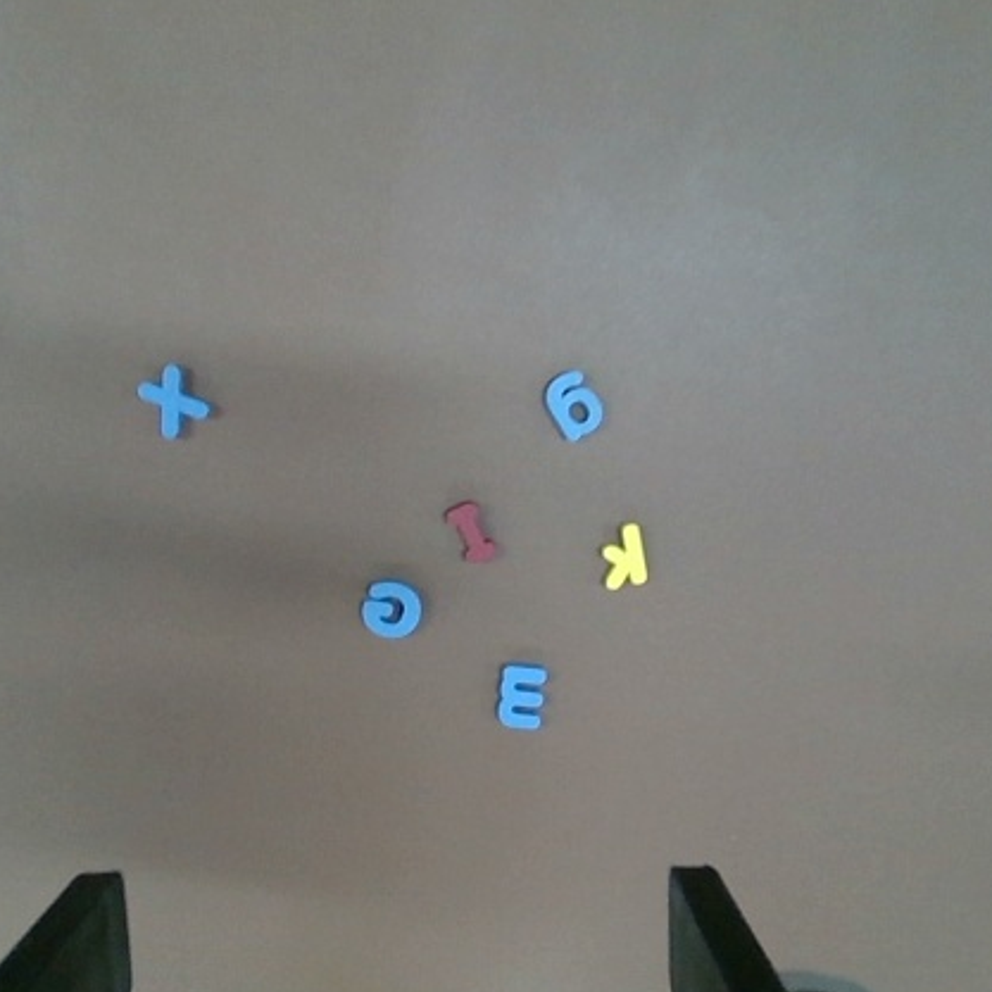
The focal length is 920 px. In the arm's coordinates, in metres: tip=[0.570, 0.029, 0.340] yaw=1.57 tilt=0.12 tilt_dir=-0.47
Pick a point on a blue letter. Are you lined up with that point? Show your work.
Blue letter: at (522, 681)
Spot straight below the gripper: (469, 521)
Offset right in the picture ≈ 0.028 m
Offset up in the picture ≈ -0.091 m
Picture right, in the arm's axes = (cos(yaw), sin(yaw)) = (cos(1.57), sin(1.57)) = (0.001, 1.000)
Picture up, in the arm's axes = (-sin(yaw), cos(yaw)) = (-1.000, 0.001)
Move = offset right * picture right + offset up * picture up = 0.028 * (0.001, 1.000) + (-0.091) * (-1.000, 0.001) = (0.091, 0.028) m
New position = tip + move = (0.570, 0.029) + (0.091, 0.028) = (0.661, 0.057) m
Length of the move = sqrt(0.091^2 + 0.028^2) = 0.095 m
Lined up (within 0.02 m)? 0.095 >= 0.02, so no
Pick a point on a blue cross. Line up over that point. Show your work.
Blue cross: at (167, 396)
Spot straight below the gripper: (469, 521)
Offset right in the picture ≈ -0.155 m
Offset up in the picture ≈ 0.067 m
Picture right, in the arm's axes = (cos(yaw), sin(yaw)) = (cos(1.57), sin(1.57)) = (0.001, 1.000)
Picture up, in the arm's axes = (-sin(yaw), cos(yaw)) = (-1.000, 0.001)
Move = offset right * picture right + offset up * picture up = -0.155 * (0.001, 1.000) + 0.067 * (-1.000, 0.001) = (-0.067, -0.155) m
New position = tip + move = (0.570, 0.029) + (-0.067, -0.155) = (0.503, -0.126) m
Length of the move = sqrt((-0.067)^2 + (-0.155)^2) = 0.169 m
Lined up before the move (within 0.02 m)? 0.169 >= 0.02, so no
